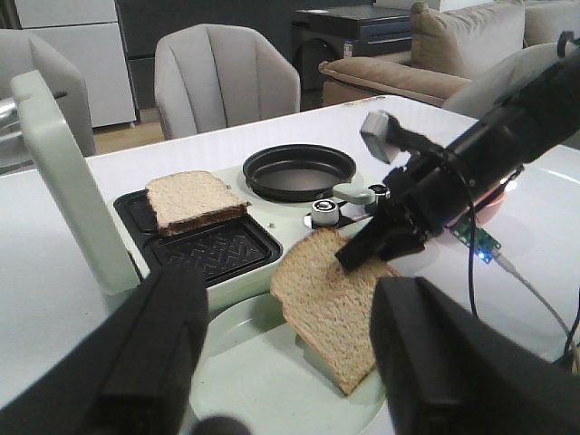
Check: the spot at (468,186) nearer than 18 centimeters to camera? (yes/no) No.
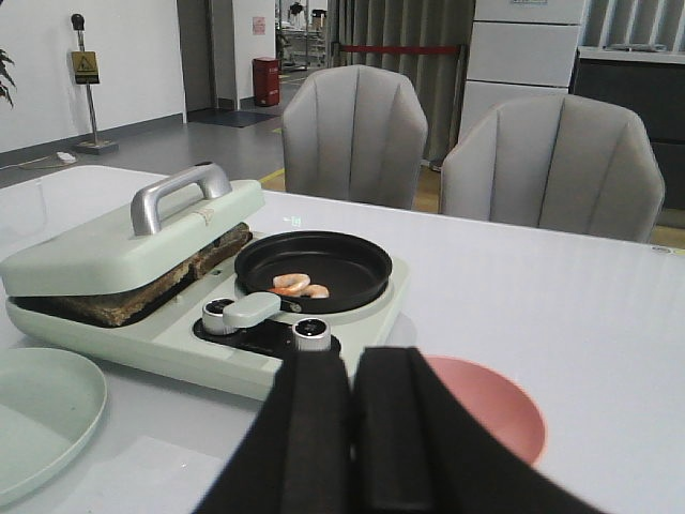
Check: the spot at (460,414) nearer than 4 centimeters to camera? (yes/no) No.
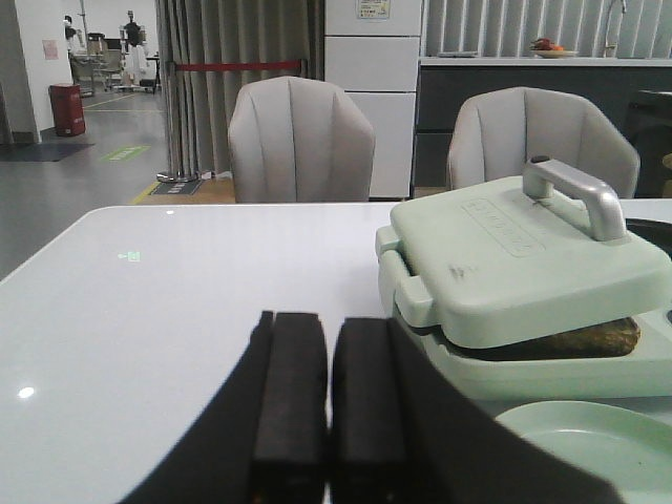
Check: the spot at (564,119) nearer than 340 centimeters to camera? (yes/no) Yes.
